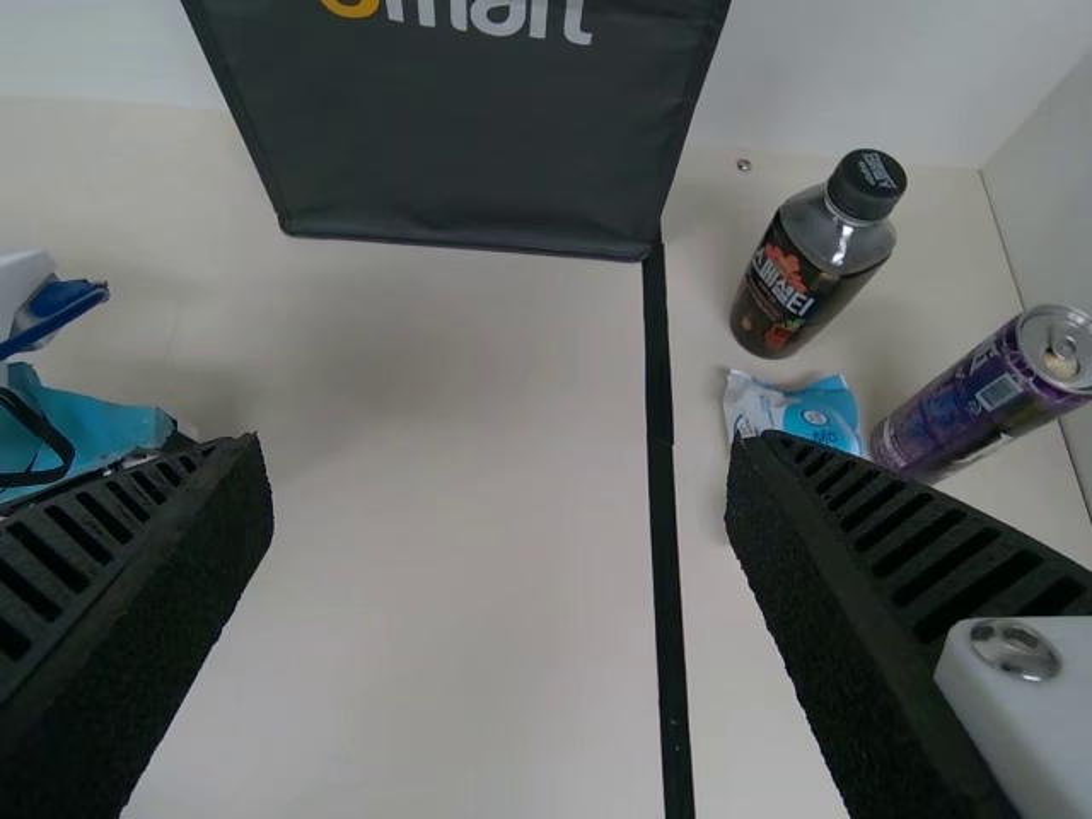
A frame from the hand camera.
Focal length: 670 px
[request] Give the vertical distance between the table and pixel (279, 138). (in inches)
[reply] 3.8 inches
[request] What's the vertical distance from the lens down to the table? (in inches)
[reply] 17.0 inches
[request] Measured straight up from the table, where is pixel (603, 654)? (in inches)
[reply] 0.0 inches
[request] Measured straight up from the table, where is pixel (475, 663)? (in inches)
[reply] 0.0 inches
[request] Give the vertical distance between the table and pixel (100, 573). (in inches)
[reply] 13.8 inches
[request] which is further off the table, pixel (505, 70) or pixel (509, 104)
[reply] pixel (505, 70)
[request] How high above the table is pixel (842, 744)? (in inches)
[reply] 13.9 inches
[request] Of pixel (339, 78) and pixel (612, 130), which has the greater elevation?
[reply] pixel (339, 78)
